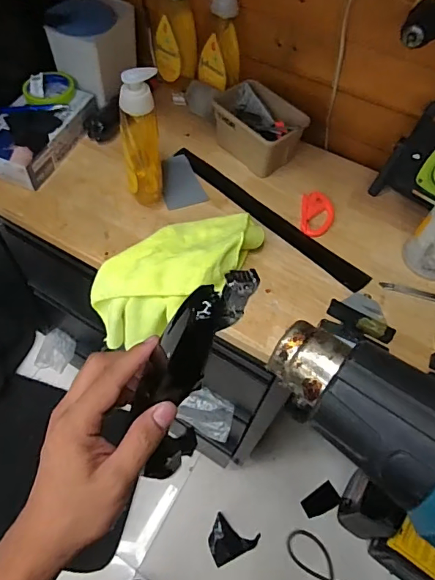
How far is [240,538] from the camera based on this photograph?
123.2cm

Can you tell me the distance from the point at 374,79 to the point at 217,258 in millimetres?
427

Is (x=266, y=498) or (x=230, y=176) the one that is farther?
(x=266, y=498)

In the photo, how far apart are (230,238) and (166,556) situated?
0.977 metres

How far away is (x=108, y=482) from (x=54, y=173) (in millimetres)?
633

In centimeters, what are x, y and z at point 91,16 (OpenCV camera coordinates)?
(-22.6, -49.5, 75.8)

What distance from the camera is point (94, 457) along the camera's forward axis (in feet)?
0.958

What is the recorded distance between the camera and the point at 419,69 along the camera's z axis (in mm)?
708

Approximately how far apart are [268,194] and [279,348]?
0.596 metres

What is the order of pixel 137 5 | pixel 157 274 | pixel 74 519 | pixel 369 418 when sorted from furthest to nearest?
1. pixel 137 5
2. pixel 157 274
3. pixel 74 519
4. pixel 369 418

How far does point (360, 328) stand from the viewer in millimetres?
512

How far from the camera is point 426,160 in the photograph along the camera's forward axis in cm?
73.0

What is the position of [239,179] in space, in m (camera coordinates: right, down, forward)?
(0.040, -0.209, 0.810)

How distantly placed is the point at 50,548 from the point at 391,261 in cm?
64.6

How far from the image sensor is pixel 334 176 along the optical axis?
821mm

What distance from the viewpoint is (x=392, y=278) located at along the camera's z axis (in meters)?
0.739

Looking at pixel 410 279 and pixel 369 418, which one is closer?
pixel 369 418

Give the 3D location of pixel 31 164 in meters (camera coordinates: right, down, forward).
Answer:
(-0.315, -0.214, 0.722)

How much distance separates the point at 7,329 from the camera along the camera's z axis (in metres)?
1.396

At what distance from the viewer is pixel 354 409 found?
0.212m

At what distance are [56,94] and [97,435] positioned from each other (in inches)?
28.75

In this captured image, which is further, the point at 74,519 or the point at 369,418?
the point at 74,519

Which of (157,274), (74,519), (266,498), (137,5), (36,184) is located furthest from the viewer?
(266,498)
